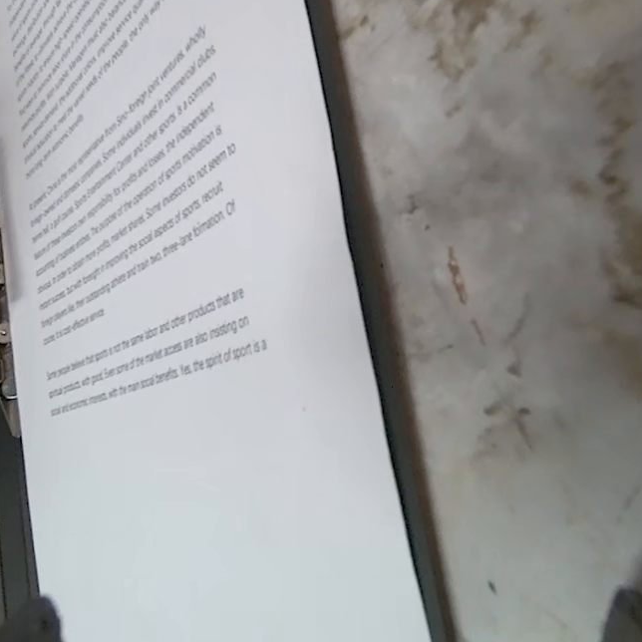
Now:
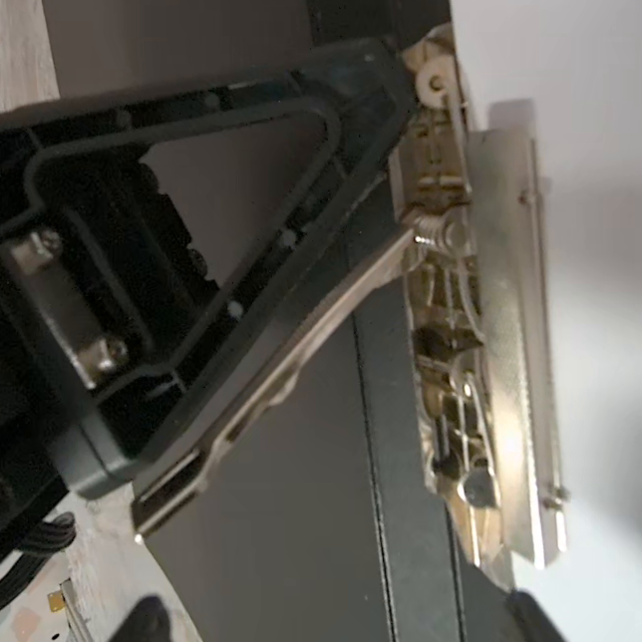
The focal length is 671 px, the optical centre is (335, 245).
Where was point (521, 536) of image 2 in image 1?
[21, 395]
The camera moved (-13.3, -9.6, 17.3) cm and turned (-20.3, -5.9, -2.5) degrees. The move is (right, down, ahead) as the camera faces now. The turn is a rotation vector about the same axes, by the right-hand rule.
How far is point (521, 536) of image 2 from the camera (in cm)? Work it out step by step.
Same point in image 1: (21, 395)
Lens distortion: small, but non-square pixels can throw off triangulation
Depth ≈ 11.7 cm
